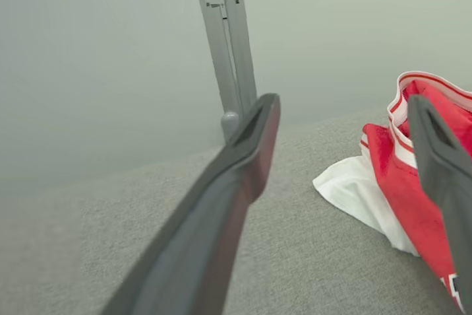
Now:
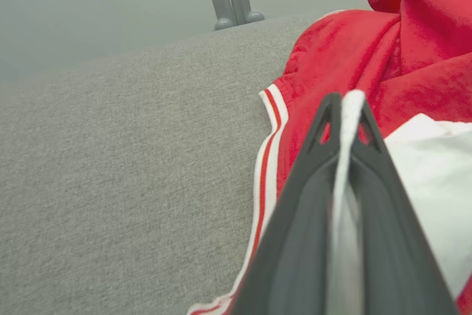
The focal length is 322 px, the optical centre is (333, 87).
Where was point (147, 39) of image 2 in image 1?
[155, 134]
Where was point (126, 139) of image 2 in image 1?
hidden
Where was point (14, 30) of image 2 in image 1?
[25, 129]
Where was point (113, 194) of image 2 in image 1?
out of view
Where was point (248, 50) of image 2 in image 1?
hidden
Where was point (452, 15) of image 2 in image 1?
hidden
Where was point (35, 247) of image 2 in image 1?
out of view
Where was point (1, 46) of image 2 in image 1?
[11, 143]
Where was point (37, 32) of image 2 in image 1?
[47, 130]
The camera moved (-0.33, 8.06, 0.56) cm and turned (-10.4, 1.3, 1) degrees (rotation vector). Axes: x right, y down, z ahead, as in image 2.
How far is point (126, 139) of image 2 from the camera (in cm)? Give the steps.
Same point in image 1: hidden, so can't triangulate
Depth: about 22.5 cm
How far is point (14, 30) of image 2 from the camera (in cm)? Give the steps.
Same point in image 1: (25, 129)
Lens distortion: too large to triangulate
Depth: about 51.9 cm
